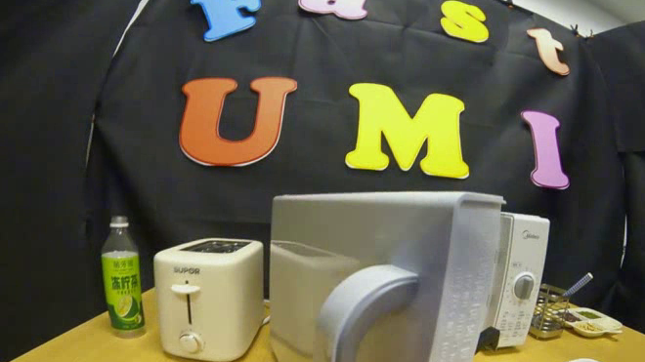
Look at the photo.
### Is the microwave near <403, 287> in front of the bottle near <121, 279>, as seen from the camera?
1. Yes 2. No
1.

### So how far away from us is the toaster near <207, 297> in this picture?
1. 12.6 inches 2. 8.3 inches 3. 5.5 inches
1.

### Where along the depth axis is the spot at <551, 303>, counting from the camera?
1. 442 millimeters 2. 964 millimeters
1.

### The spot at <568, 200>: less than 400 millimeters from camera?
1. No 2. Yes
1.

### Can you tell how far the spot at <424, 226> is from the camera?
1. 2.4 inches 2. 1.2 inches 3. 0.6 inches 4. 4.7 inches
4.

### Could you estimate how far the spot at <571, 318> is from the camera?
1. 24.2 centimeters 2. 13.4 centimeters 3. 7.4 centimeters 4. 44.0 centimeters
4.

